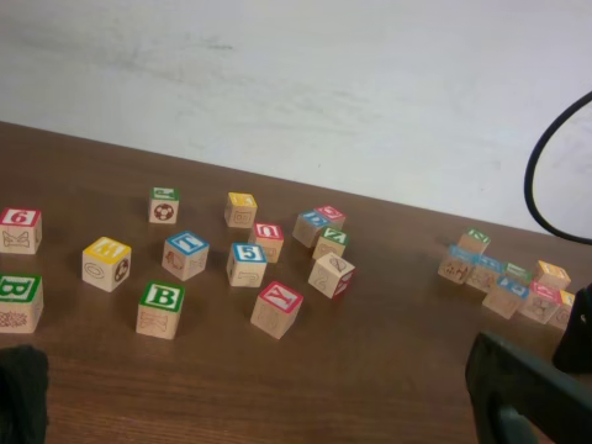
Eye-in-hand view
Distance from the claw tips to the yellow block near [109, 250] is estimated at 0.27 meters.
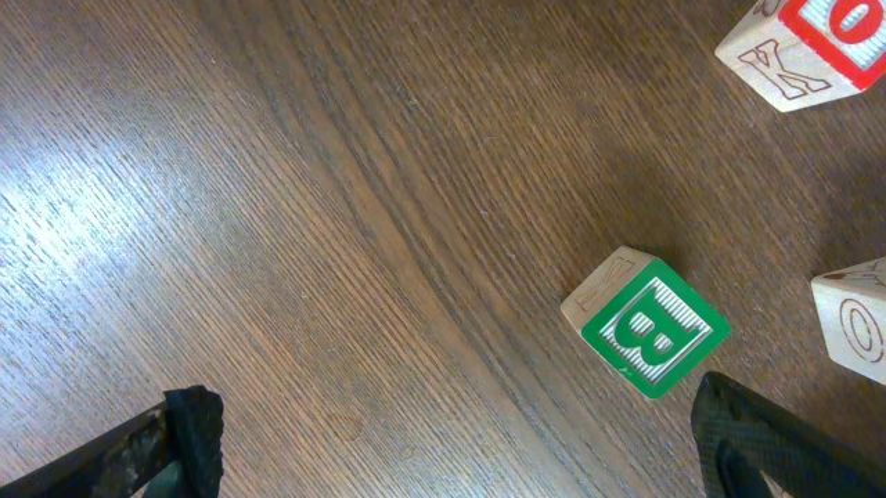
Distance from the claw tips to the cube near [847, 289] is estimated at 0.13 meters.
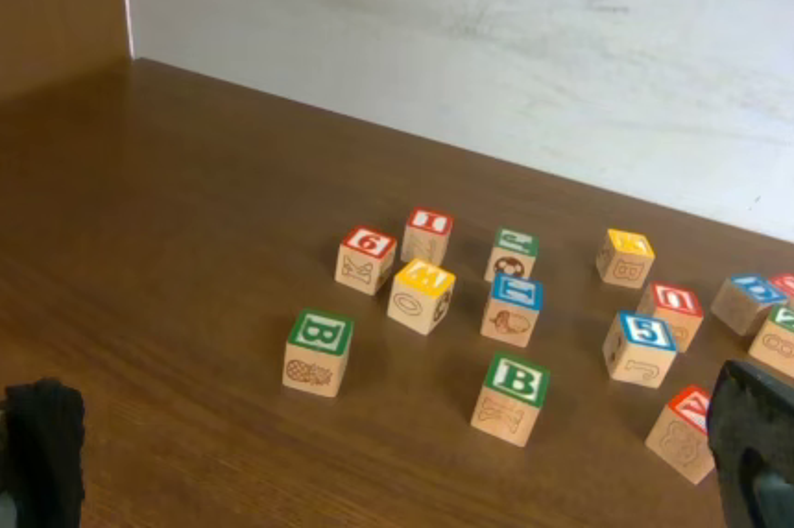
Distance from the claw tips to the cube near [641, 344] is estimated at 0.31 meters.
